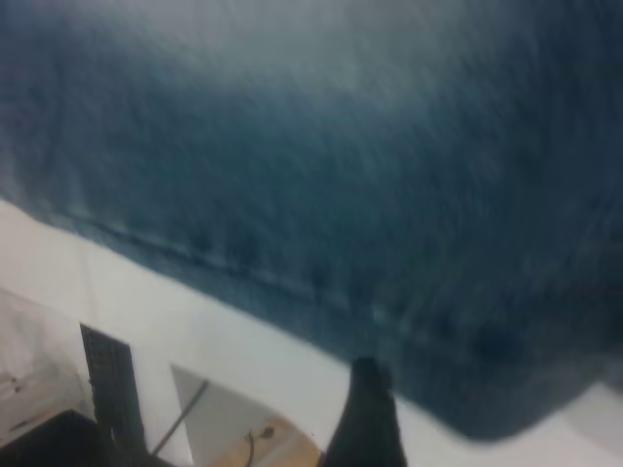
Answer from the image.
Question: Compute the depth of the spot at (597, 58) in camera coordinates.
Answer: approximately 11.3 centimeters

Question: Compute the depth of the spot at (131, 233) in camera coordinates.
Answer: approximately 23.5 centimeters

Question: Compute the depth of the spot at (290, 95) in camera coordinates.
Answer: approximately 16.2 centimeters

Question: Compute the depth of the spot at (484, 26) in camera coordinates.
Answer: approximately 12.3 centimeters

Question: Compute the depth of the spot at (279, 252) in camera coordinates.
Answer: approximately 18.5 centimeters

